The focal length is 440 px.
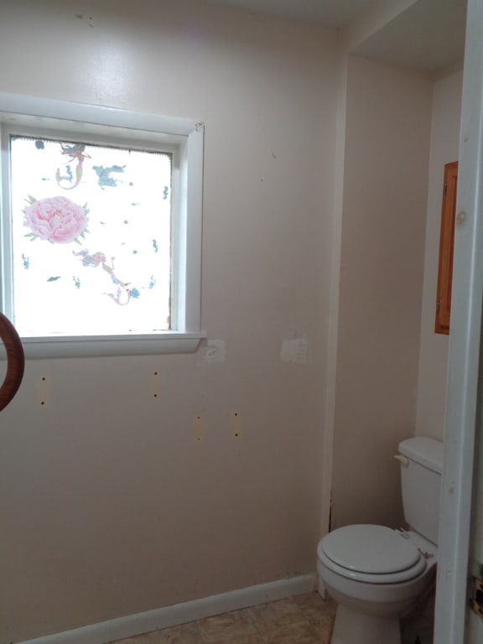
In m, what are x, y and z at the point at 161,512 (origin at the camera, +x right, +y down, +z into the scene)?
(-0.32, 0.76, 1.73)

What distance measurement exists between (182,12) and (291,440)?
5.67 ft

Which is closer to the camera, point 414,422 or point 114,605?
point 114,605

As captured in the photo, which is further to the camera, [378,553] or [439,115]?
[439,115]

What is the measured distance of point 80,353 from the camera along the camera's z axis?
1577mm

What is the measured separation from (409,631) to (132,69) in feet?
7.80

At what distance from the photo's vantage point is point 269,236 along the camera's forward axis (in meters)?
1.80

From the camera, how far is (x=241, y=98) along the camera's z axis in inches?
67.3

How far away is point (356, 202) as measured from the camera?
1837mm

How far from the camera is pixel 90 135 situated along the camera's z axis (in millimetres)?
1619

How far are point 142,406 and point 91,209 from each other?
2.53ft

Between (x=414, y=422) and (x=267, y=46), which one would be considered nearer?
(x=267, y=46)

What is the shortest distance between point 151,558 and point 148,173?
1.52 meters

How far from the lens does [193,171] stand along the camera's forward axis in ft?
5.43

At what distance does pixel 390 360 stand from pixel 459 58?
4.21 feet

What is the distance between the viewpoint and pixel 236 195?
174 centimetres

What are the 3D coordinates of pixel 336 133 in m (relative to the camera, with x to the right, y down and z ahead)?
(0.40, -0.80, 1.85)

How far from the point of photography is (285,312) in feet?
6.07

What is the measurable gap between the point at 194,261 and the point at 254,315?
33 centimetres

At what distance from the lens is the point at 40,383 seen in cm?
155

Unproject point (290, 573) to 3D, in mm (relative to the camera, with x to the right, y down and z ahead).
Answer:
(219, 1125, 1948)
